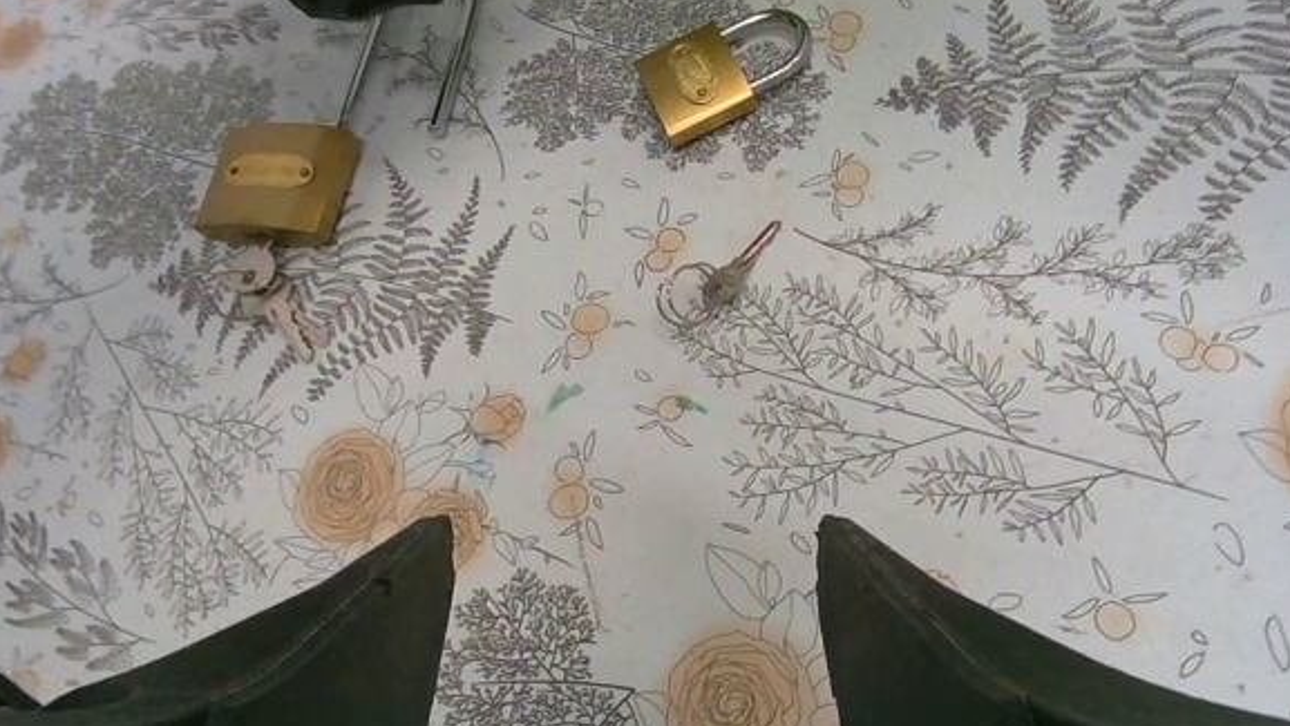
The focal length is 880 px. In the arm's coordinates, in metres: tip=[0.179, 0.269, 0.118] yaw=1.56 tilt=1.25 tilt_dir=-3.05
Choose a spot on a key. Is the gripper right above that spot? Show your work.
Key: pixel (725, 282)
Spot straight below the gripper: (749, 624)
Offset right in the image: about -0.002 m
Offset up in the image: about 0.104 m
Image right, in the arm's axes = (cos(yaw), sin(yaw)) = (cos(1.56), sin(1.56)) = (0.011, 1.000)
Image up, in the arm's axes = (-sin(yaw), cos(yaw)) = (-1.000, 0.011)
Move = offset right * image right + offset up * image up = -0.002 * (0.011, 1.000) + 0.104 * (-1.000, 0.011) = (-0.104, -0.001) m
Target = tip + move = (0.179, 0.269) + (-0.104, -0.001) = (0.075, 0.268) m
Length of the move = sqrt((-0.104)^2 + (-0.001)^2) = 0.104 m
Lined up (within 0.02 m)? 0.104 >= 0.02, so no
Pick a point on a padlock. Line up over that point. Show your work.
Padlock: pixel (696, 83)
Spot straight below the gripper: (749, 624)
Offset right in the image: about -0.008 m
Offset up in the image: about 0.174 m
Image right, in the arm's axes = (cos(yaw), sin(yaw)) = (cos(1.56), sin(1.56)) = (0.011, 1.000)
Image up, in the arm's axes = (-sin(yaw), cos(yaw)) = (-1.000, 0.011)
Move = offset right * image right + offset up * image up = -0.008 * (0.011, 1.000) + 0.174 * (-1.000, 0.011) = (-0.174, -0.006) m
Target = tip + move = (0.179, 0.269) + (-0.174, -0.006) = (0.005, 0.263) m
Length of the move = sqrt((-0.174)^2 + (-0.006)^2) = 0.174 m
Lined up to begin with (within 0.02 m)? 0.174 >= 0.02, so no
